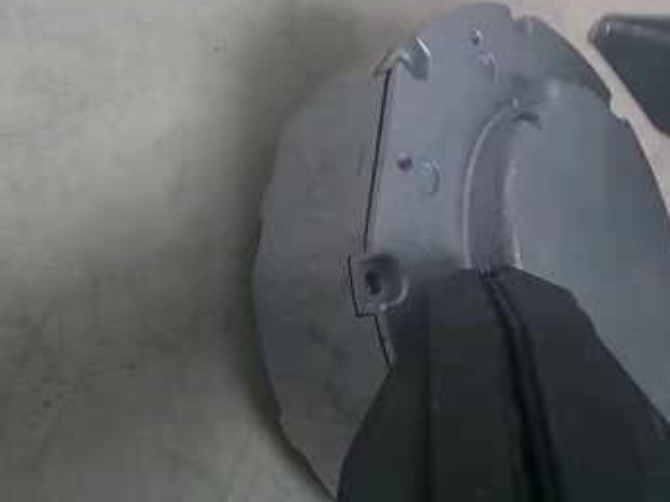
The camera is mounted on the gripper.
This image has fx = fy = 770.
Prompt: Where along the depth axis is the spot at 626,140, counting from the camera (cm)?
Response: About 14.1cm.

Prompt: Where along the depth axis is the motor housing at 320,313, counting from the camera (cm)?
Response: About 10.7cm.

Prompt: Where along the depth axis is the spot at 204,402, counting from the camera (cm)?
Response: About 11.1cm.

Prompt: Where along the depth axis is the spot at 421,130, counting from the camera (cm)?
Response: About 11.0cm.

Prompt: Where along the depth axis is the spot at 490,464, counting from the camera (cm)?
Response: About 6.2cm.

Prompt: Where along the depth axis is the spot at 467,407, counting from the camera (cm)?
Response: About 6.7cm.

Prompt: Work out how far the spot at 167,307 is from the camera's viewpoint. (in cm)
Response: About 11.2cm.

